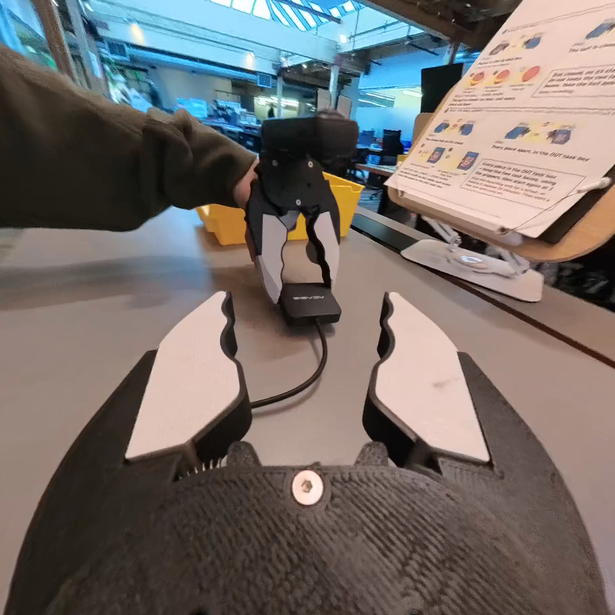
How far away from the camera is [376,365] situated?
0.272 ft

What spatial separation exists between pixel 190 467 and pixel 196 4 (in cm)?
753.3

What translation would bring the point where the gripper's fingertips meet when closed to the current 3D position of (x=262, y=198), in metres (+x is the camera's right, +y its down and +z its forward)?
(-0.044, -0.099, 0.107)

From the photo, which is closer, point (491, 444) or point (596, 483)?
point (491, 444)

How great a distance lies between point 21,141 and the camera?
215 mm

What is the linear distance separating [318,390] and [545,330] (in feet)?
1.06

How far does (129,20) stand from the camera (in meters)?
4.67

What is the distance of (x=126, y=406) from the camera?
0.07 m

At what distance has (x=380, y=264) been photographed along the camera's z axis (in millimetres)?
450

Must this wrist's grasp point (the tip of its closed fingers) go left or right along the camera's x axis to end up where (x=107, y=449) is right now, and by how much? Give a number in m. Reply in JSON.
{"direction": "left", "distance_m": 0.046}

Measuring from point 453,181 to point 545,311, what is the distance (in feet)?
0.77

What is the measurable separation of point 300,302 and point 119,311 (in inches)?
7.54

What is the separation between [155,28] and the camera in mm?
4812

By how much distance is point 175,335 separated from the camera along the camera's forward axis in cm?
9.4

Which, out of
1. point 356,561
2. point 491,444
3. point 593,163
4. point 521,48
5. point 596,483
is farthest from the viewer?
point 521,48

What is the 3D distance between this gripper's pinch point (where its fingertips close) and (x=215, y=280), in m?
0.24

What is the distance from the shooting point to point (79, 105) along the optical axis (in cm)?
22.3

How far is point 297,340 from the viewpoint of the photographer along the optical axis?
267 mm

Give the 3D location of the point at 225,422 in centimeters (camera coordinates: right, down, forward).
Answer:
(-2.1, 3.0, 6.8)

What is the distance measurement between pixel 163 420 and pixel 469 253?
60.3 cm

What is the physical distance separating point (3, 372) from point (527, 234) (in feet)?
1.69

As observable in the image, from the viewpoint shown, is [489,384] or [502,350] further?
[502,350]

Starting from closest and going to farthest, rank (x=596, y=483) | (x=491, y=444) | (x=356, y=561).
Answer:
(x=356, y=561)
(x=491, y=444)
(x=596, y=483)

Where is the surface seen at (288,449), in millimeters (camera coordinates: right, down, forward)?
(-13, 96, 174)

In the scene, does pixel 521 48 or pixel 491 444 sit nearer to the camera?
pixel 491 444

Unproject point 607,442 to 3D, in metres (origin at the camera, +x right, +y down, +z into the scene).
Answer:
(0.239, 0.107, 0.205)

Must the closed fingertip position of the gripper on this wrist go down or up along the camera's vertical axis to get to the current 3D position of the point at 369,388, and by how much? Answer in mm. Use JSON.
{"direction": "down", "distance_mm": 31}
